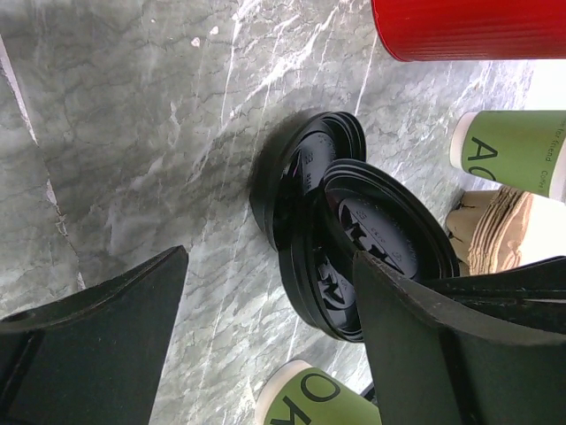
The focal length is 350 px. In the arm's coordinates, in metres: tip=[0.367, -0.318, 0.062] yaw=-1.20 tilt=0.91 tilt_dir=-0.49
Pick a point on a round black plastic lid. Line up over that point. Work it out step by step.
Round black plastic lid: at (299, 150)
Where the gripper would land: (207, 226)
Offset right in the image ≈ 0.047 m
Offset up in the image ≈ 0.036 m
Image right, in the arm's axes = (cos(yaw), sin(yaw)) = (cos(-1.20), sin(-1.20)) = (0.362, -0.932)
Image up, in the arm's axes = (-sin(yaw), cos(yaw)) = (0.932, 0.362)
Move = offset right × image right + offset up × image up = 0.047 × (0.362, -0.932) + 0.036 × (0.932, 0.362) = (0.051, -0.031) m
Goal = tip + move = (0.367, -0.318) + (0.051, -0.031) = (0.418, -0.349) m
Length of the move = √(0.051² + (-0.031)²) = 0.060 m
Already lined up (within 0.02 m)? 0.060 ≥ 0.02, so no
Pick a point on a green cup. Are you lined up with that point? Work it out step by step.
Green cup: at (511, 148)
Where the gripper would land: (207, 226)
Offset right in the image ≈ 0.283 m
Offset up in the image ≈ 0.021 m
Image right, in the arm's axes = (cos(yaw), sin(yaw)) = (cos(-1.20), sin(-1.20)) = (0.362, -0.932)
Image up, in the arm's axes = (-sin(yaw), cos(yaw)) = (0.932, 0.362)
Move = offset right × image right + offset up × image up = 0.283 × (0.362, -0.932) + 0.021 × (0.932, 0.362) = (0.122, -0.256) m
Goal = tip + move = (0.367, -0.318) + (0.122, -0.256) = (0.489, -0.574) m
Length of the move = √(0.122² + (-0.256)²) = 0.284 m
Lined up (within 0.02 m)? 0.284 ≥ 0.02, so no
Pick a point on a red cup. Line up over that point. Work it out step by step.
Red cup: at (419, 30)
Where the gripper would land: (207, 226)
Offset right in the image ≈ 0.135 m
Offset up in the image ≈ 0.104 m
Image right, in the arm's axes = (cos(yaw), sin(yaw)) = (cos(-1.20), sin(-1.20)) = (0.362, -0.932)
Image up, in the arm's axes = (-sin(yaw), cos(yaw)) = (0.932, 0.362)
Move = offset right × image right + offset up × image up = 0.135 × (0.362, -0.932) + 0.104 × (0.932, 0.362) = (0.146, -0.088) m
Goal = tip + move = (0.367, -0.318) + (0.146, -0.088) = (0.513, -0.406) m
Length of the move = √(0.146² + (-0.088)²) = 0.170 m
Already lined up (within 0.02 m)? 0.170 ≥ 0.02, so no
